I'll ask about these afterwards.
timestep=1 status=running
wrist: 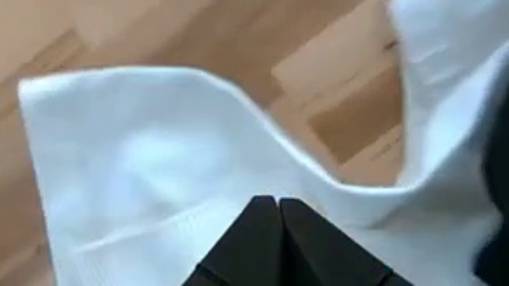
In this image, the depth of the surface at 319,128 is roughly 22 cm.
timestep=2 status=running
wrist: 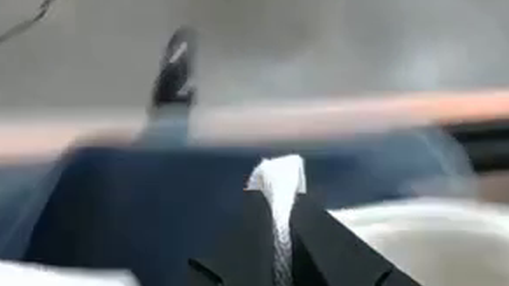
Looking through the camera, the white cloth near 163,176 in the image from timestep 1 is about 20 cm away.
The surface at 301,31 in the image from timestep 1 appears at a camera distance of 21 cm.
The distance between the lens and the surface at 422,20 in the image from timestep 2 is 145 cm.
